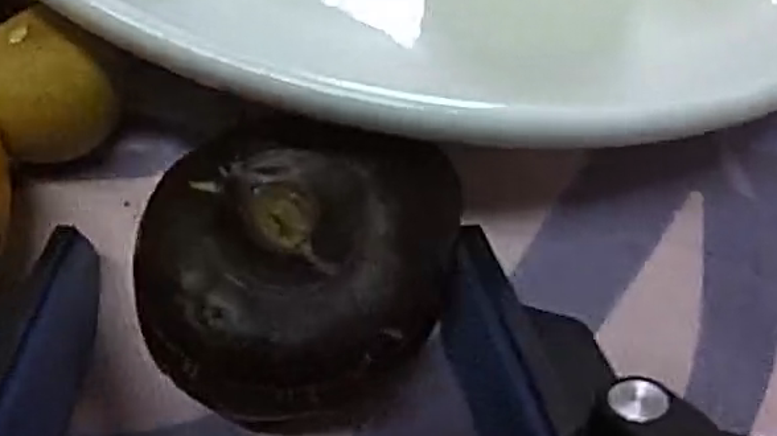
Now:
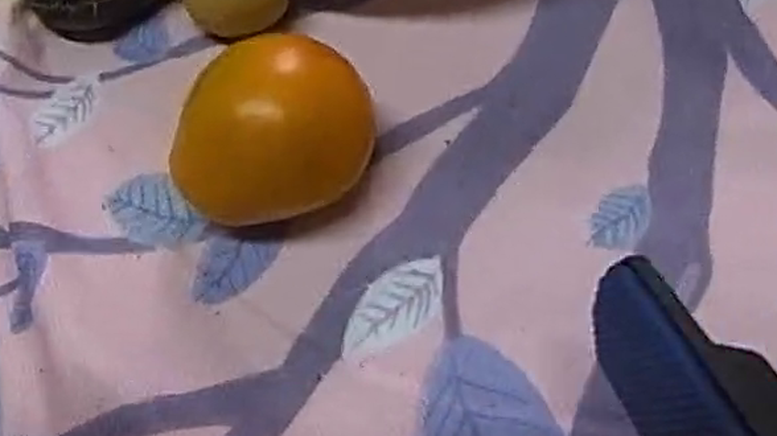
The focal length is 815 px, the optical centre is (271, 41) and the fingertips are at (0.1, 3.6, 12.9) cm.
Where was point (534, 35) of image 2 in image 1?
[525, 273]
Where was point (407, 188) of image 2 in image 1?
out of view
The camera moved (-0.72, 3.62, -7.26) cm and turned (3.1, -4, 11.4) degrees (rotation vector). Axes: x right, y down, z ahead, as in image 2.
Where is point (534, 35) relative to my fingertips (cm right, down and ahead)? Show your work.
In image 1: (525, 273)
Lens distortion: large, but it has little effect on this depth
Without the rotation = (525, 273) rotated by (-3.1, 4, -11.4) degrees = (641, 265)
Disparity in y = 265 − 35 = 230 px
Pixels from centre = 265 − 41 = 224 px
Depth = (focal length × move down − pixels from centre × move ahead) / disparity = (815 × 3.62 − 224 × (-7.26)) / 230 = (2950.3 − (-1626.24)) / 230 = 4576.54 / 230 = 19.9 cm
Right of the camera ≈ 6.7 cm
Down from the camera ≈ -0.2 cm
Offset = (right, down, depth) − fingertips = (6.7, -0.2, 19.9) − (0.1, 3.6, 12.9) = (6.6, -3.8, 7.0) cm
Between the fingers? no
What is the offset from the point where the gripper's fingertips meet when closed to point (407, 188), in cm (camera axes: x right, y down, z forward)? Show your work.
In image 1: out of view, so can't triangulate
Depth ≈ 17.3 cm
Right of the camera = (x − centre x) × depth / focal length = (407 − 271) × 17.3 / 815 = 2.9 cm
Down from the camera = (y − centre y) × depth / focal length = (188 − 41) × 17.3 / 815 = 3.1 cm
Offset = (right, down, depth) − fingertips = (2.9, 3.1, 17.3) − (0.1, 3.6, 12.9) = (2.8, -0.5, 4.4) cm
Between the fingers? no
